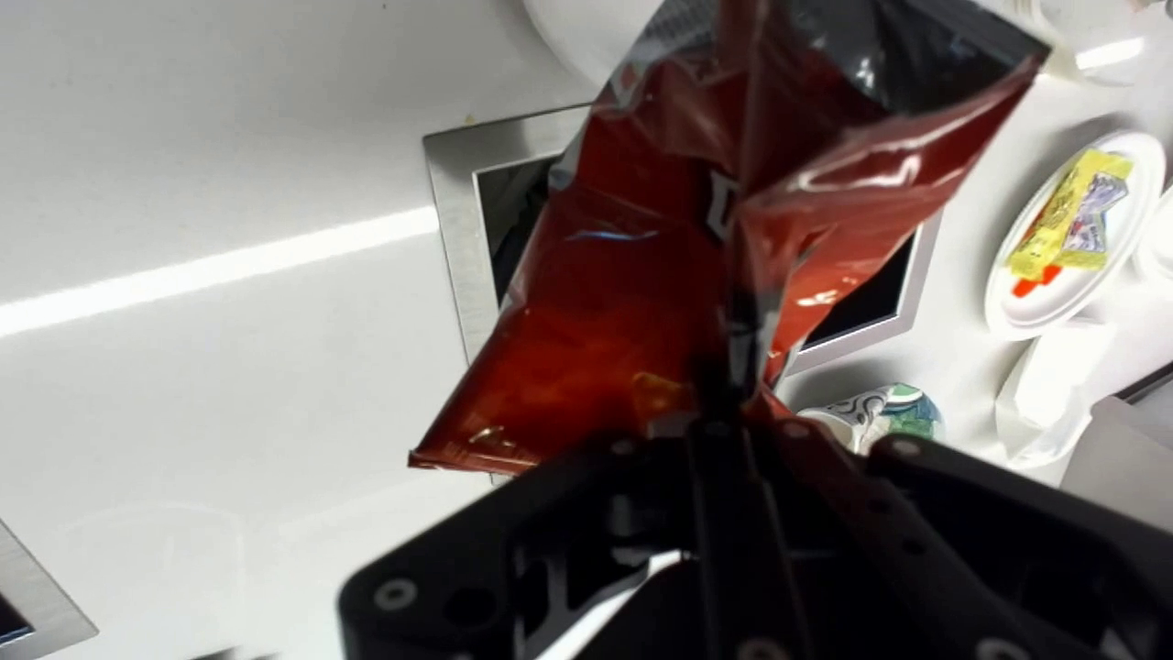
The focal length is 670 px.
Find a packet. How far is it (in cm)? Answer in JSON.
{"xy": [795, 117], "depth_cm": 11.3}
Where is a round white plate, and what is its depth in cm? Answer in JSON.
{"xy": [1020, 317], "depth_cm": 47.6}
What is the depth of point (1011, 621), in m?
0.074
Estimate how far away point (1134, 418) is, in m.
0.626
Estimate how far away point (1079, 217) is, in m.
0.429
